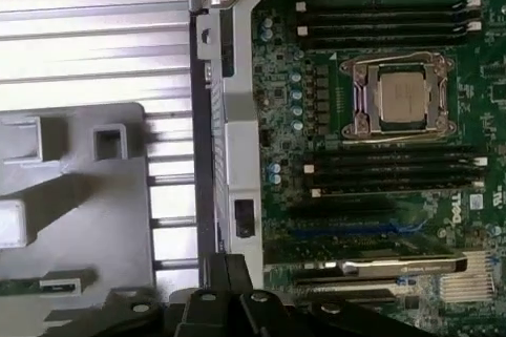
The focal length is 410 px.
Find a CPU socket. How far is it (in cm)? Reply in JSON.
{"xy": [400, 100], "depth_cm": 35.4}
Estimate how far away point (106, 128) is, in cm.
33.8
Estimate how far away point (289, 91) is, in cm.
36.0
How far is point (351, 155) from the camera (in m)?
0.358
